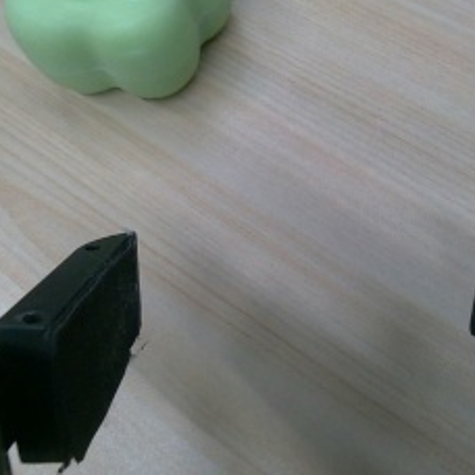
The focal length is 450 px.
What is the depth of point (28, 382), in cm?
6.3
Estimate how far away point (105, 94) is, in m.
0.150
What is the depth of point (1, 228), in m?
0.140
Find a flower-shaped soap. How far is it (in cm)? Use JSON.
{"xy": [111, 32], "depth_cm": 11.7}
